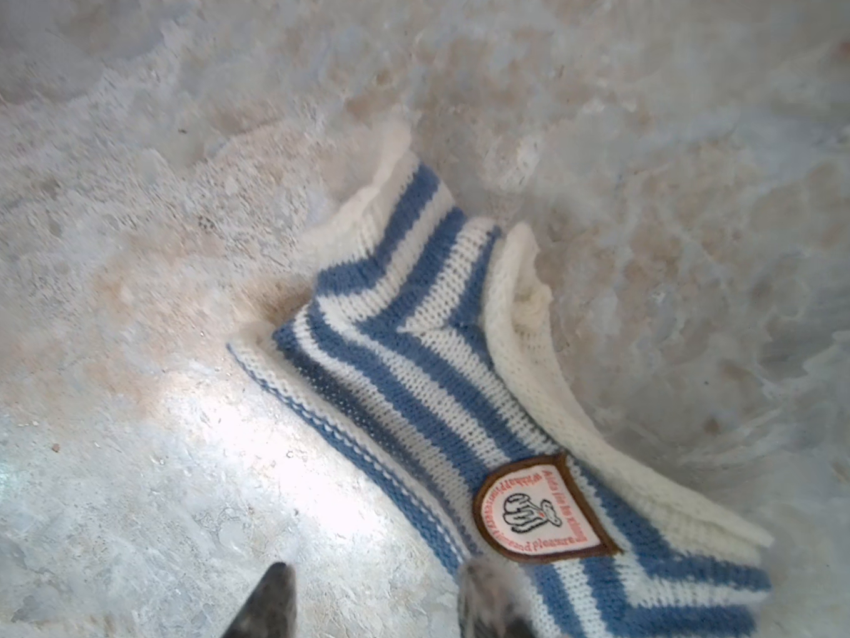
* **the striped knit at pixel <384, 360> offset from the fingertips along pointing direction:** 4.8 cm.
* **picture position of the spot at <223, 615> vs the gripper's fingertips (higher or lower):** Lower.
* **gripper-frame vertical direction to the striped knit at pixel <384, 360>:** Up.
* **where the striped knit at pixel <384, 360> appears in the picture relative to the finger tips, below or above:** Above.
